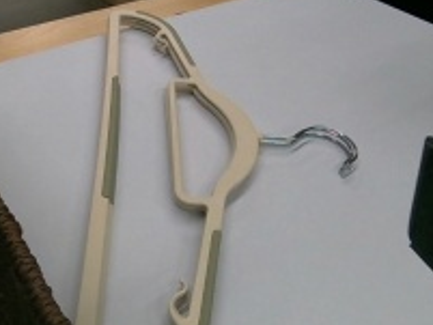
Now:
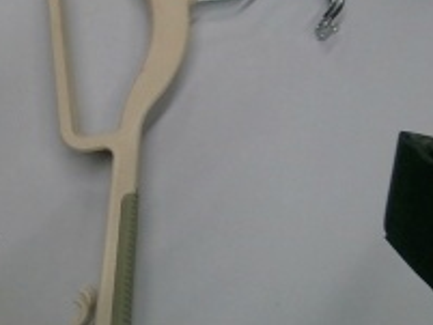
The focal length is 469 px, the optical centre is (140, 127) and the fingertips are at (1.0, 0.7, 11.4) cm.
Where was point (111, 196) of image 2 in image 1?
[204, 232]
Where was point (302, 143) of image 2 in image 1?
[330, 230]
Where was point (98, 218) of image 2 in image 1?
[193, 245]
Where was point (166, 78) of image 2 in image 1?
[243, 176]
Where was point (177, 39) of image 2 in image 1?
[250, 156]
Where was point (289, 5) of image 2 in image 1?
[321, 155]
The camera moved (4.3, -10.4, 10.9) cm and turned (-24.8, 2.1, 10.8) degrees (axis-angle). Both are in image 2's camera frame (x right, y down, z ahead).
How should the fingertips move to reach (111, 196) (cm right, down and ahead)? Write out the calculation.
In image 1: (204, 232)
Lens distortion: small
Corrected for the turn = (204, 232) rotated by (24.8, -2.1, -10.8) degrees = (186, 15)
Disparity in y = 15 − 196 = -181 px
Pixels from centre = 15 − 127 = -112 px
Depth = (focal length × move down − pixels from centre × move ahead) / disparity = (469 × (-10.4) − (-112) × 10.9) / (-181) = (-4877.6 − (-1220.8)) / (-181) = -3656.8 / (-181) = 20.2 cm
Right of the camera = (x − centre x) × depth / focal length = (111 − 140) × 20.2 / 469 = -1.2 cm
Down from the camera = (y − centre y) × depth / focal length = (196 − 127) × 20.2 / 469 = 3.0 cm
Offset = (right, down, depth) − fingertips = (-1.2, 3.0, 20.2) − (1.0, 0.7, 11.4) = (-2.2, 2.3, 8.8) cm
Would the fingertips close on that exact spot? no
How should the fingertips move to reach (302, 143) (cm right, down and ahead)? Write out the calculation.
In image 1: (330, 230)
Lens distortion: small
Corrected for the turn = (330, 230) rotated by (24.8, -2.1, -10.8) degrees = (310, -11)
Disparity in y = -11 − 143 = -154 px
Pixels from centre = -11 − 127 = -138 px
Depth = (focal length × move down − pixels from centre × move ahead) / disparity = (469 × (-10.4) − (-138) × 10.9) / (-154) = (-4877.6 − (-1504.2)) / (-154) = -3373.4 / (-154) = 21.9 cm
Right of the camera = (x − centre x) × depth / focal length = (302 − 140) × 21.9 / 469 = 7.6 cm
Down from the camera = (y − centre y) × depth / focal length = (143 − 127) × 21.9 / 469 = 0.7 cm
Offset = (right, down, depth) − fingertips = (7.6, 0.7, 21.9) − (1.0, 0.7, 11.4) = (6.6, 0.0, 10.5) cm
Would the fingertips close on that exact spot? no
